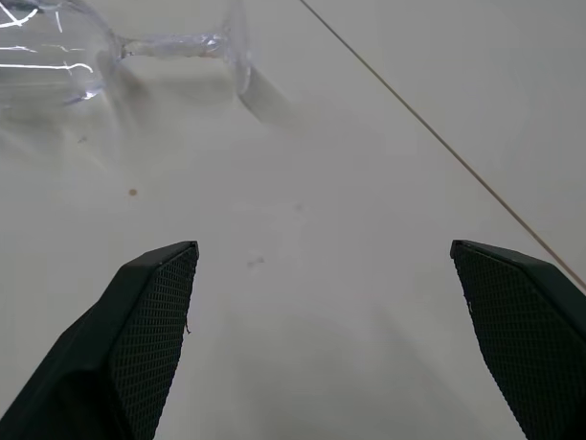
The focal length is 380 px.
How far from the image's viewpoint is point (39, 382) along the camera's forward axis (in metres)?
0.055

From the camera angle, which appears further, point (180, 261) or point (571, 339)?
point (180, 261)

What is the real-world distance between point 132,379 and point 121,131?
8.58 inches

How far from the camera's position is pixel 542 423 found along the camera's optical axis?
6.7 cm

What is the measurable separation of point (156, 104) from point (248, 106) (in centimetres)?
6.4

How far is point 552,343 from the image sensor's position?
6.5 centimetres

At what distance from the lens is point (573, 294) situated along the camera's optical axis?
6.8 cm

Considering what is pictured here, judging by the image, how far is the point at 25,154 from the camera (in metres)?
0.225

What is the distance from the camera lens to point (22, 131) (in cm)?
23.1

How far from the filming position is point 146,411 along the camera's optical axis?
0.067 metres

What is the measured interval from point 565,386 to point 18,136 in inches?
11.18

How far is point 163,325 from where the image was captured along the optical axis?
7.7 centimetres

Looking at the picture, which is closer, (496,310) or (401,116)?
(496,310)

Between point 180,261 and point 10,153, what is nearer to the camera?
point 180,261

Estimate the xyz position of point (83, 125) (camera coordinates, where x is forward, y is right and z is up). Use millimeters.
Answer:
(241, -136, 62)

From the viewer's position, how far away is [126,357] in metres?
0.061

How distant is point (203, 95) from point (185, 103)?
0.58 inches

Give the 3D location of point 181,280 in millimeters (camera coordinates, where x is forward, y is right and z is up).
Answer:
(91, -27, -15)

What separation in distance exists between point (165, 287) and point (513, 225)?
0.798ft

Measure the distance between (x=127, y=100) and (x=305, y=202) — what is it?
0.142m

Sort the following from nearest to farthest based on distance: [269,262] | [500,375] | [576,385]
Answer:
[576,385]
[500,375]
[269,262]

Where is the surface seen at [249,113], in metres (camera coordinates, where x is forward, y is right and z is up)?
(0.269, -0.031, 0.077)

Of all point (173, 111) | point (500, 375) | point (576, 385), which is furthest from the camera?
point (173, 111)
